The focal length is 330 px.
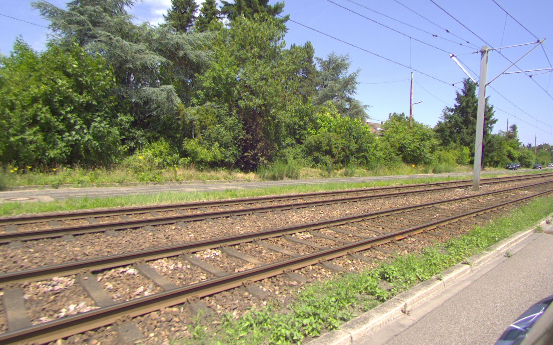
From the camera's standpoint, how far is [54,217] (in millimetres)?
6774

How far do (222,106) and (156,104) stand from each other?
431 centimetres

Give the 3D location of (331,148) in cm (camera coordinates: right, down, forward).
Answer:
(441, -186, 2708)

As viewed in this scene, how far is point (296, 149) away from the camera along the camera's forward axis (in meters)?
28.0

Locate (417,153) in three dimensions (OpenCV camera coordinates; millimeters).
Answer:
(15925, -2113, 38560)

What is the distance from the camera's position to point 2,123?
11789mm

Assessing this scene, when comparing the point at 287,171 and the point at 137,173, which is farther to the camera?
the point at 287,171

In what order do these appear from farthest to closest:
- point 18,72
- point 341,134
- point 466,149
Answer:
point 466,149 > point 341,134 > point 18,72

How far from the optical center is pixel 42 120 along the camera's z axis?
43.3ft

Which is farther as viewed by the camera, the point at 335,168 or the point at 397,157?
the point at 397,157

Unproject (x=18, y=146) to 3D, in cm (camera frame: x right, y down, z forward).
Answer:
(-1049, -103, 1278)

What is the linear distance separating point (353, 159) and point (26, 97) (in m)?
24.1

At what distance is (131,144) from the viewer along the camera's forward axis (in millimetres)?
16930

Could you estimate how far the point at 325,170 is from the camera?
25.4 metres

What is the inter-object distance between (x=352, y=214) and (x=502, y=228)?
3.26m

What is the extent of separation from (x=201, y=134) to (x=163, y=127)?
212cm

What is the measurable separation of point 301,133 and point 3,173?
23735 millimetres

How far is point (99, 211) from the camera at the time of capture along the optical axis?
7368 millimetres

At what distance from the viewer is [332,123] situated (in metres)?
30.9

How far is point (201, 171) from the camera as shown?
61.5 feet

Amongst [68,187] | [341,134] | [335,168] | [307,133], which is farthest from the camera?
[307,133]

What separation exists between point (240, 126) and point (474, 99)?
51.9m

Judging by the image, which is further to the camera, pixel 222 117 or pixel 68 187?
pixel 222 117
